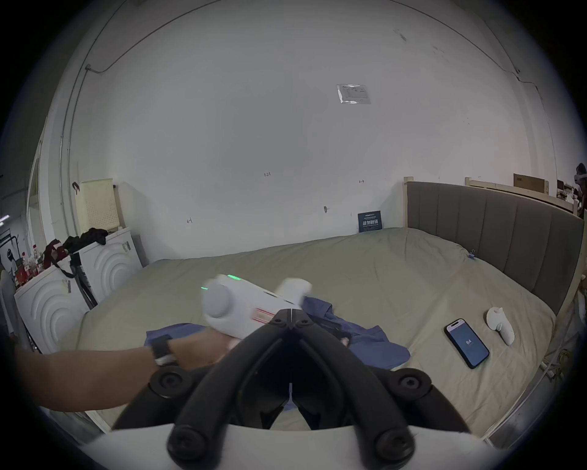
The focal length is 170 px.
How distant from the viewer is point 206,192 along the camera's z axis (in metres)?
1.08

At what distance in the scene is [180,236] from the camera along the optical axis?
1170 mm

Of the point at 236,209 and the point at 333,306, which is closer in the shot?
the point at 333,306

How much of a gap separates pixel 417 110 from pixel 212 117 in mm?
1545

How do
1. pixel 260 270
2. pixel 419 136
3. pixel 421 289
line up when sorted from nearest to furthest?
pixel 421 289 → pixel 260 270 → pixel 419 136

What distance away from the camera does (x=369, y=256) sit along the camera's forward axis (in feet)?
2.46

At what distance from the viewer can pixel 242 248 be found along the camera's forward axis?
1192 millimetres

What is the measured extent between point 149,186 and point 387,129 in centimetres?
186.8

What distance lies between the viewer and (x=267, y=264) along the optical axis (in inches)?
33.85

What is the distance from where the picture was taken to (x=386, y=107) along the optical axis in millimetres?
912

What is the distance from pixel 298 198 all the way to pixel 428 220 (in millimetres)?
820

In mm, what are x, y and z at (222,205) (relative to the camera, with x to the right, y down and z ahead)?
(-486, -205, 1110)

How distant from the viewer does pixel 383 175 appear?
1.06 metres

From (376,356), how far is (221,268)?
848 millimetres

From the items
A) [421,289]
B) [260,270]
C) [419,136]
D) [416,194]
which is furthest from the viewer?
[419,136]

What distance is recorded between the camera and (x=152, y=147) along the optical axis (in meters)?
0.96

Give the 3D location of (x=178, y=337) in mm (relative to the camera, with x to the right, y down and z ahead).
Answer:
(-358, 316, 400)

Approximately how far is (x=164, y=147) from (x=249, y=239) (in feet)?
3.25

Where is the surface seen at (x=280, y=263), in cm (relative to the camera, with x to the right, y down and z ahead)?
(-6.5, 13.9, 85.8)

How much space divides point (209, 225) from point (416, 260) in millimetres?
1250

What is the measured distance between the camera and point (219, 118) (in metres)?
0.94

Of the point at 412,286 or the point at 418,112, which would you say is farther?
the point at 418,112

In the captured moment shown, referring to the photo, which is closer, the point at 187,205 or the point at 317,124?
the point at 317,124
